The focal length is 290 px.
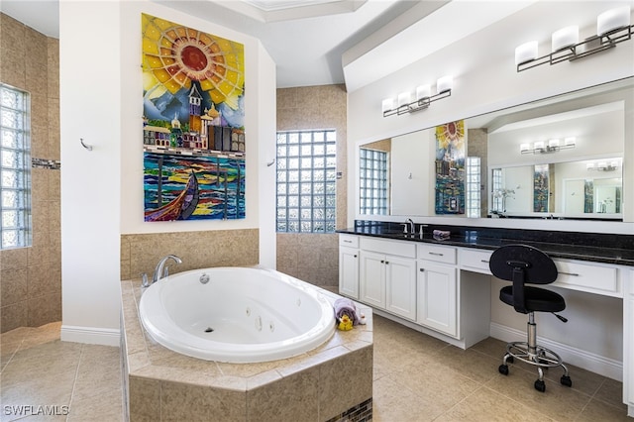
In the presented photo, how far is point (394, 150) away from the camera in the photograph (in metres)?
3.30

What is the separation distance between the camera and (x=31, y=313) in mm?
2670

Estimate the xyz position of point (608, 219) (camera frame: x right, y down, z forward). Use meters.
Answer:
(1.87, 0.05, 1.85)

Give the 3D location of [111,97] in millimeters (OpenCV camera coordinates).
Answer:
(-1664, -918, 2342)

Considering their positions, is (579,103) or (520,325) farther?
(520,325)

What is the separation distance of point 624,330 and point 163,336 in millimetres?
2326

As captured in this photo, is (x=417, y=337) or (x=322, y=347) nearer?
(x=322, y=347)

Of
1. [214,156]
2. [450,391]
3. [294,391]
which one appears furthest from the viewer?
[214,156]

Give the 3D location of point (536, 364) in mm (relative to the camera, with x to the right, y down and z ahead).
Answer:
(1392, 971, 1835)

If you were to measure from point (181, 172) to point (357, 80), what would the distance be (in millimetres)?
2286

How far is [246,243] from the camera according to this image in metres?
2.87

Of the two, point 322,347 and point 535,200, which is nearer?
point 322,347

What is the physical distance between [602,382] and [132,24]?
169 inches

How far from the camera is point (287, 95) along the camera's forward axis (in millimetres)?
4121

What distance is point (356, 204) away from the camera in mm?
3795

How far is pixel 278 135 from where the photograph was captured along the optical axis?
4.20m

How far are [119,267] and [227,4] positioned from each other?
7.81ft

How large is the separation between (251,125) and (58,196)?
6.56ft

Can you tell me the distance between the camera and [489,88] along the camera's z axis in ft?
7.94

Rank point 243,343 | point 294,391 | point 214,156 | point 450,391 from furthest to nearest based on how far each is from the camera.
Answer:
1. point 214,156
2. point 243,343
3. point 450,391
4. point 294,391

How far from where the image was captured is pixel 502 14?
7.40ft

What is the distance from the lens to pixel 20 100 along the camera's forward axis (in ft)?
8.73

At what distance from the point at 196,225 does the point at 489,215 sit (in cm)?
259
